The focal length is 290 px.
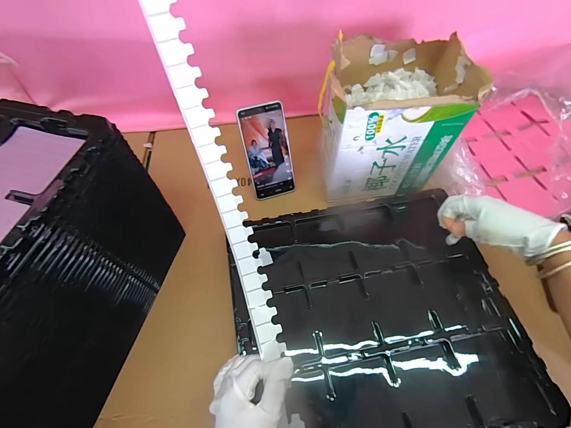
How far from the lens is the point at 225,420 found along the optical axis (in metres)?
0.291

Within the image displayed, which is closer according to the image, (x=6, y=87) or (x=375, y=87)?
(x=375, y=87)

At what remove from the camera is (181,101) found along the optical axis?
0.291m

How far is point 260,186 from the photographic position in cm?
52.6

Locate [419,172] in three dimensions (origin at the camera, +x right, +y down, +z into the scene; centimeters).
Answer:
(22.7, -7.0, 48.8)

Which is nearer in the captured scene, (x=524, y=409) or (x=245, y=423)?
(x=245, y=423)

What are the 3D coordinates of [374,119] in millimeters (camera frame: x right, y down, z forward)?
(117, -124, 376)

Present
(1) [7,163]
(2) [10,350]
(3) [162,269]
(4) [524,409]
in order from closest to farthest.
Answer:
1. (2) [10,350]
2. (1) [7,163]
3. (4) [524,409]
4. (3) [162,269]

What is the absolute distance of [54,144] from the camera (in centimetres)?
30.4

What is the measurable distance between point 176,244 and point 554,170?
71.1 cm

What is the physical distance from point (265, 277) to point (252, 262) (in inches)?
0.96

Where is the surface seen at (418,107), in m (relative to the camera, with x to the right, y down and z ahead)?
(0.170, -0.137, 0.367)

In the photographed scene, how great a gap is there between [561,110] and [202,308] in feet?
2.333

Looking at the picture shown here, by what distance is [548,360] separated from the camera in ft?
1.353

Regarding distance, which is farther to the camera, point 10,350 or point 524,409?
point 524,409

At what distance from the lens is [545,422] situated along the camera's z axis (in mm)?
325

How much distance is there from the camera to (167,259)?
18.22 inches

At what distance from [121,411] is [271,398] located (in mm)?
226

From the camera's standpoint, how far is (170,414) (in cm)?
38.0

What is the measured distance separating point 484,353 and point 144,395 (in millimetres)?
453

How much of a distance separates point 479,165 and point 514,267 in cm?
21.4

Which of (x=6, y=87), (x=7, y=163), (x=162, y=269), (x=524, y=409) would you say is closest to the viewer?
(x=7, y=163)

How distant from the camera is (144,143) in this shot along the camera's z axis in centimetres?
60.5
